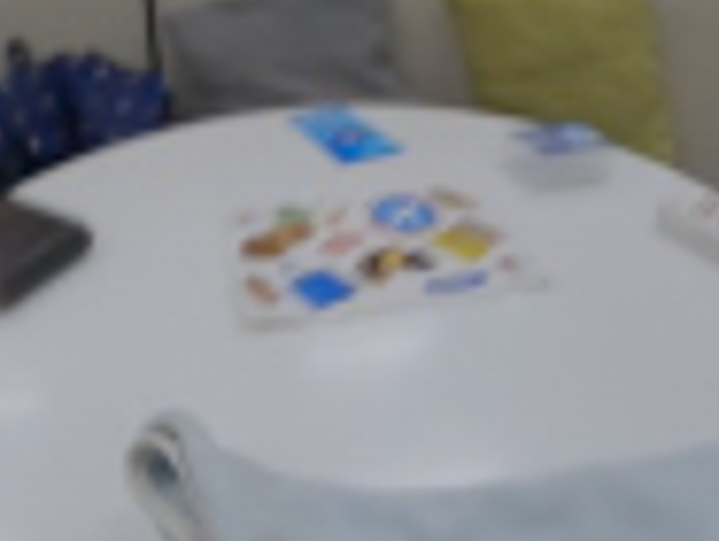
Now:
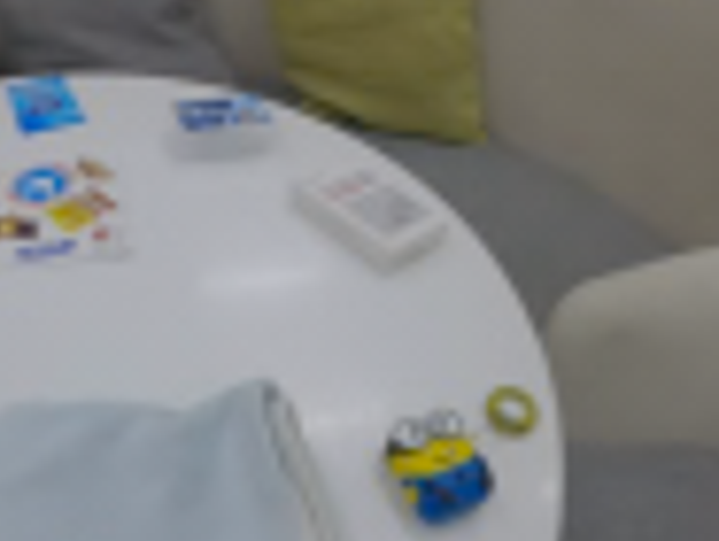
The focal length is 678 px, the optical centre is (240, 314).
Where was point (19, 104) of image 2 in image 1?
[316, 134]
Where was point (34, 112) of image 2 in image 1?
[339, 142]
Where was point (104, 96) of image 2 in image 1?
[407, 127]
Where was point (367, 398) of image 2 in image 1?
out of view
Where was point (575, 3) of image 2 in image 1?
out of view
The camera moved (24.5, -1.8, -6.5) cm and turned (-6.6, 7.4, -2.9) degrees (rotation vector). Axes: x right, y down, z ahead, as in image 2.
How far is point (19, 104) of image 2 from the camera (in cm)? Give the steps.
Same point in image 1: (316, 134)
Lens distortion: too large to triangulate
Estimated depth ≈ 69.9 cm
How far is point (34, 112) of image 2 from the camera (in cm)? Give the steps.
Same point in image 1: (339, 142)
Lens distortion: too large to triangulate
Estimated depth ≈ 68.3 cm
